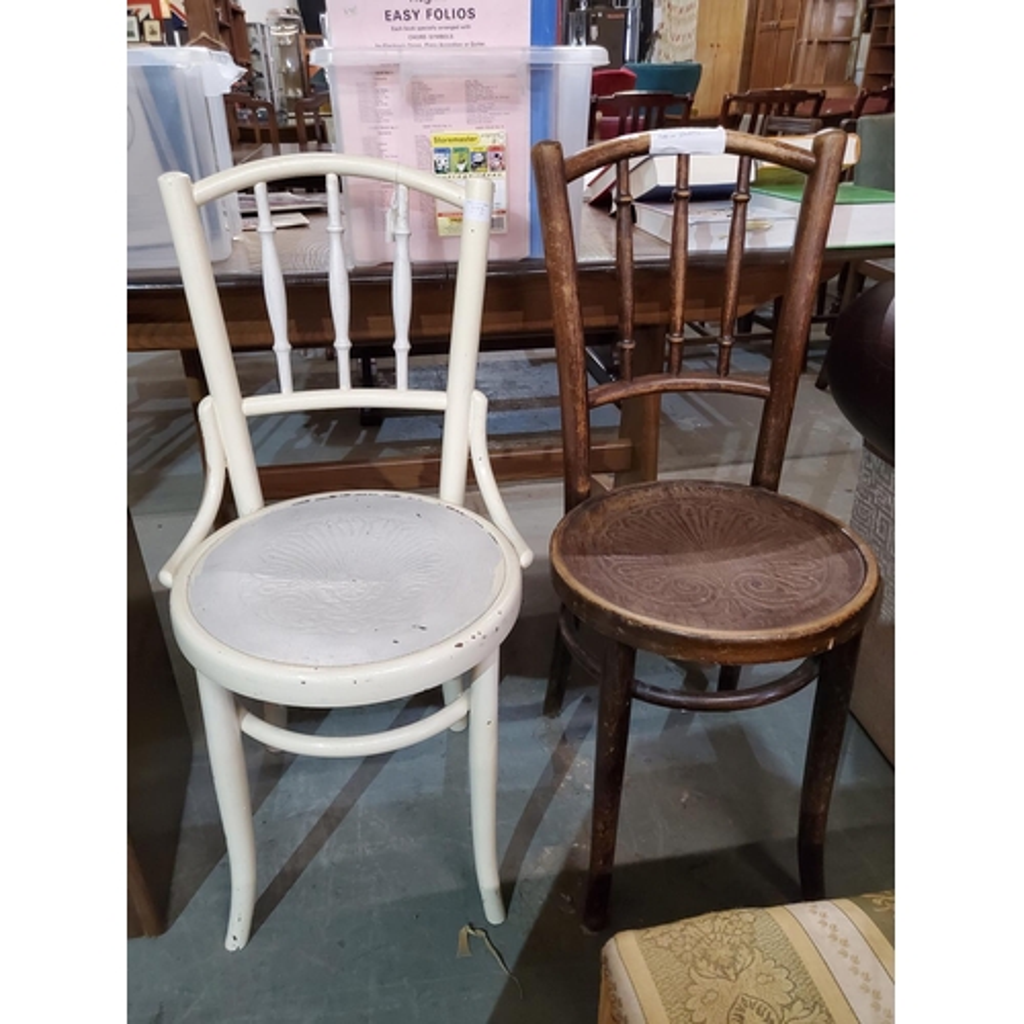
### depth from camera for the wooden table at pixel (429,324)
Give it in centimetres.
Around 140.7 cm.

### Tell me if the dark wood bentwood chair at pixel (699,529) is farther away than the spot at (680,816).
nope

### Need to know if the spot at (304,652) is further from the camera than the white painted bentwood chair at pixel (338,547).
nope

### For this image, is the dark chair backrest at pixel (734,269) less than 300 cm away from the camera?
yep

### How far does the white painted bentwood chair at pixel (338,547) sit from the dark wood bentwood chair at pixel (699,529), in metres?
roughly 0.433 m

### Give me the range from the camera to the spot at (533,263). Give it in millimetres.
Its depth is about 1363 mm.

